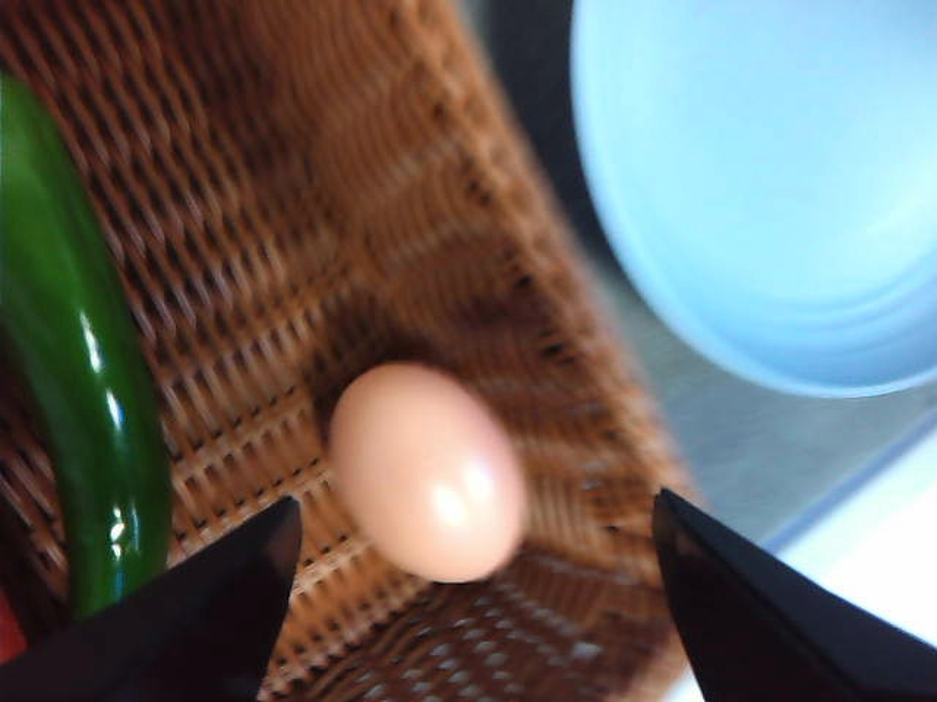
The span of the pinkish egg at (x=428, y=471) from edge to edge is 0.060 metres.
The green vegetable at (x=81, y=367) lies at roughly 0.141 metres from the camera.
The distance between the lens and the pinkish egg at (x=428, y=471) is 0.159 metres.
